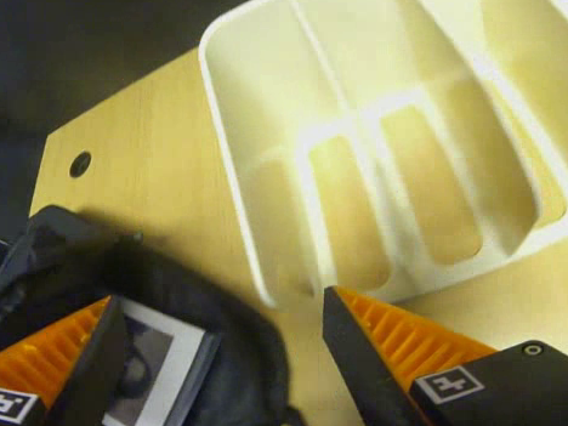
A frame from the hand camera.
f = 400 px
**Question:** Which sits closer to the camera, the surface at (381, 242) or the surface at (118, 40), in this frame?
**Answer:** surface at (381, 242)

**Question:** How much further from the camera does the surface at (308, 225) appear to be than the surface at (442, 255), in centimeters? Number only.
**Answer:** 6.0

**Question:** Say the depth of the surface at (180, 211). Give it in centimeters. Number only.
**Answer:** 46.1

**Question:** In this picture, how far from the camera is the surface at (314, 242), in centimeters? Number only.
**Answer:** 35.7

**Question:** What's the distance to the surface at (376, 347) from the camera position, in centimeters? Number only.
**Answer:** 11.4

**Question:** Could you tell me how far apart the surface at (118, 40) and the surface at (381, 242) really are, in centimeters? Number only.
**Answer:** 48.4

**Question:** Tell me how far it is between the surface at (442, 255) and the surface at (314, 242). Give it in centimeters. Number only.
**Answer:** 11.6

